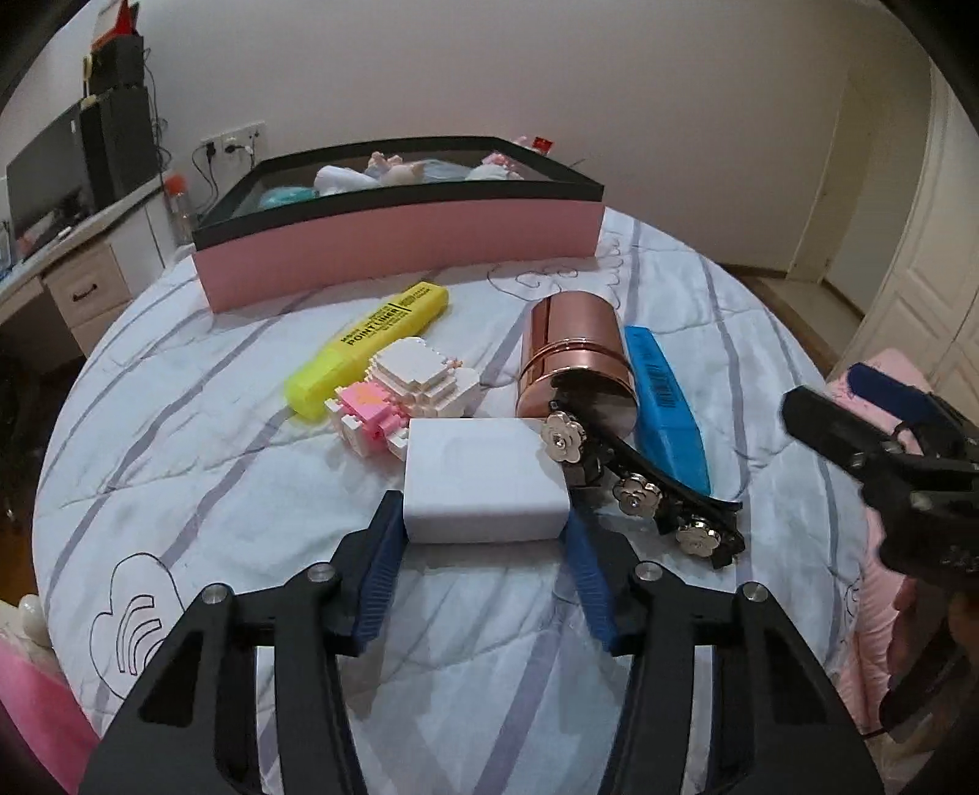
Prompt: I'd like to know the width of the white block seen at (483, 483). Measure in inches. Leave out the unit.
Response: 1.9

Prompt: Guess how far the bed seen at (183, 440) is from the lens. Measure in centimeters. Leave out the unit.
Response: 12.8

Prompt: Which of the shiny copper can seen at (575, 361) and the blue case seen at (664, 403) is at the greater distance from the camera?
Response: blue case

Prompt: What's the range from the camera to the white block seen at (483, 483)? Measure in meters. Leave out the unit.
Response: 0.108

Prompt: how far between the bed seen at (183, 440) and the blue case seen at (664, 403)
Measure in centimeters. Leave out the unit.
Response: 20.8

